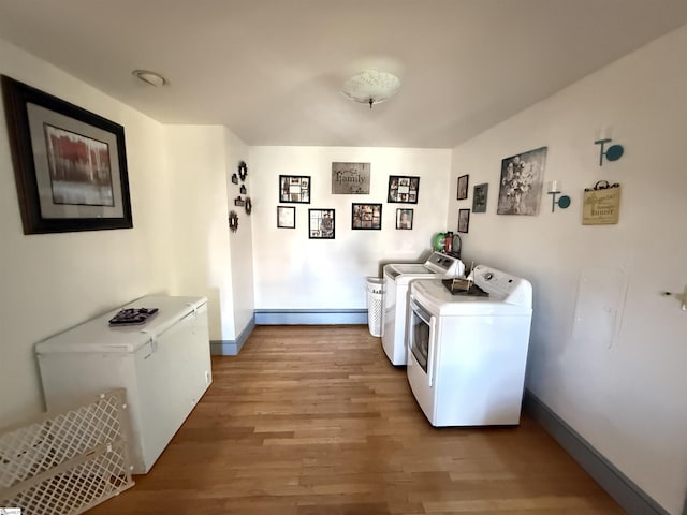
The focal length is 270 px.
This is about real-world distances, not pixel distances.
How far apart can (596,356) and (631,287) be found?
45cm

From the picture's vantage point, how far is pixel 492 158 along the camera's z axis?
240 centimetres

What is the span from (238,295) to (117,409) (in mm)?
1521

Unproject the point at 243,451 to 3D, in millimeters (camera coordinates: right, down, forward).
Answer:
(-608, 1174, 1620)

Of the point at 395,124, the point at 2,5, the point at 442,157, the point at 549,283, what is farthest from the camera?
the point at 442,157

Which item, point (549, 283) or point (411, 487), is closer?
point (411, 487)

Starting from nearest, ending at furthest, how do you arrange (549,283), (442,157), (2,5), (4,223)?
(2,5) → (4,223) → (549,283) → (442,157)

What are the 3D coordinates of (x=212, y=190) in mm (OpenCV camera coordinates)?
(-1227, -626, 2494)

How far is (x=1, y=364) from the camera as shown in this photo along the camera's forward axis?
1.24 m

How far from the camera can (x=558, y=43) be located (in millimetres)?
1235

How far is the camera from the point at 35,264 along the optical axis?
1.38 m

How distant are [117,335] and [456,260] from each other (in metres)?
2.50

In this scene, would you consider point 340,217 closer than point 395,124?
No

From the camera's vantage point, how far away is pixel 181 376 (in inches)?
70.4

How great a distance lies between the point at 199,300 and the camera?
203 centimetres

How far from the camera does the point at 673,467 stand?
1150 mm

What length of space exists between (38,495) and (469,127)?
147 inches

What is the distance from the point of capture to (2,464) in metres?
1.17

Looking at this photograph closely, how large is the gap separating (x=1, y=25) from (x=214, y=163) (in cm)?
136

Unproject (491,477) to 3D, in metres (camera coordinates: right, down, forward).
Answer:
(0.81, 1.21, 1.47)

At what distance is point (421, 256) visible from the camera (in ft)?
11.3

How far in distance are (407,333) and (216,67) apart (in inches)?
88.9

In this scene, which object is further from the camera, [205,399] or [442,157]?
[442,157]
